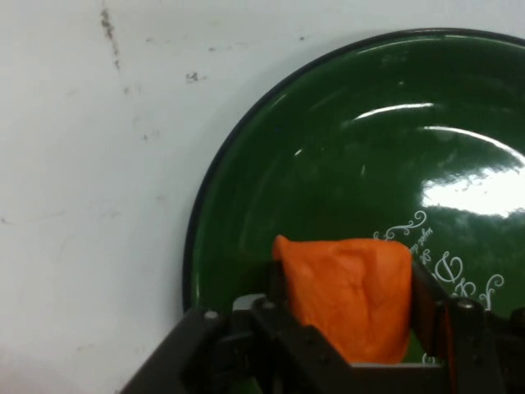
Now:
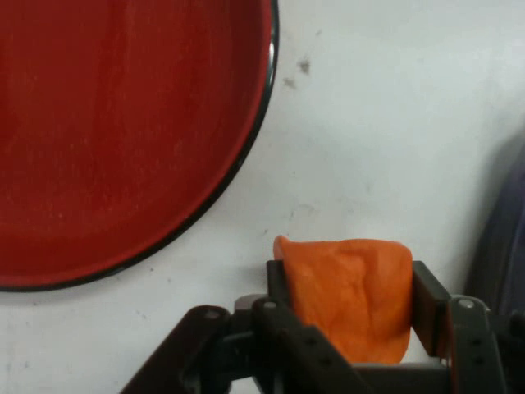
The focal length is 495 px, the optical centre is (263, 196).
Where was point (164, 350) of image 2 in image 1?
on the gripper
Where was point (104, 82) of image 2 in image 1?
out of view
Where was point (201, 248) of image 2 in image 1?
out of view
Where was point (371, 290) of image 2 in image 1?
moved
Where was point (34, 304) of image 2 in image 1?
out of view
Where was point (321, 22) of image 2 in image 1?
out of view
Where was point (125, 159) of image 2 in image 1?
out of view
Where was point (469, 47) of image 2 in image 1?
out of view
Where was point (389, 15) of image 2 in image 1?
out of view
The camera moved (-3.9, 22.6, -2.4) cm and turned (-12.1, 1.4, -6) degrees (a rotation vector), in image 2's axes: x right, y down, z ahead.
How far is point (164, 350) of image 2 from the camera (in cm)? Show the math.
In image 1: it moves with the camera, so can't triangulate
Depth by eye ≈ 11.3 cm
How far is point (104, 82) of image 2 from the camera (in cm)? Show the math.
In image 1: out of view, so can't triangulate
Depth by eye ≈ 26.5 cm
